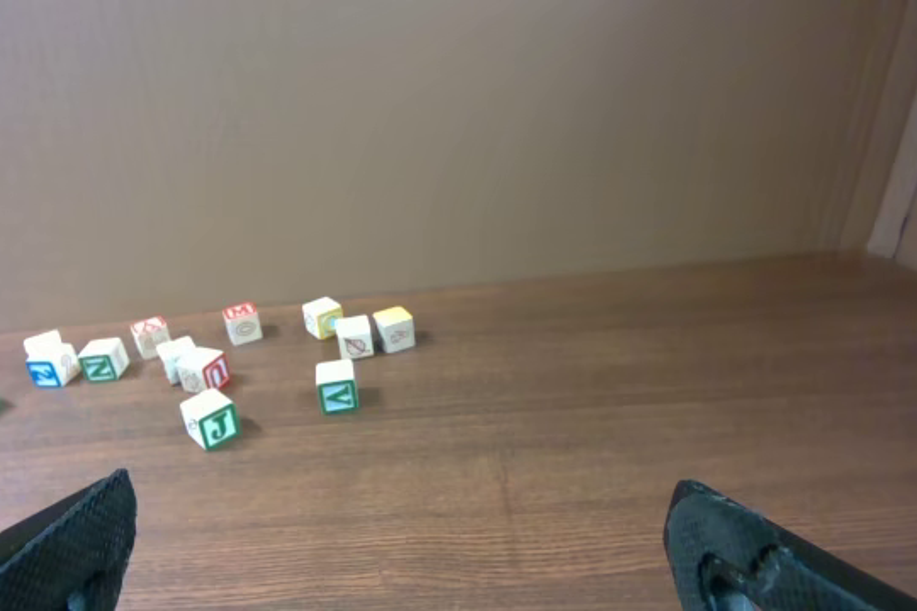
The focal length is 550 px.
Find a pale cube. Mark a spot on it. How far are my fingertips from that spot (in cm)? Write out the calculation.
Where the fingertips would meet: pixel (399, 506), depth ~ 9.5 cm
Pale cube: pixel (211, 421), depth ~ 40.8 cm
Ahead = object depth - fingertip depth = 40.8 - 9.5 = 31.3 cm
Right of the fingertips ~ -14.0 cm
Down from the fingertips ~ 5.3 cm
Total distance = sqrt(ahead**2 + right**2 + down**2) = sqrt(31.3**2 + (-14.0)**2 + 5.3**2) = 34.7 cm
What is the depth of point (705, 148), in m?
0.586
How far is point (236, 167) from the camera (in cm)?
57.8
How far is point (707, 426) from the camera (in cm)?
38.5
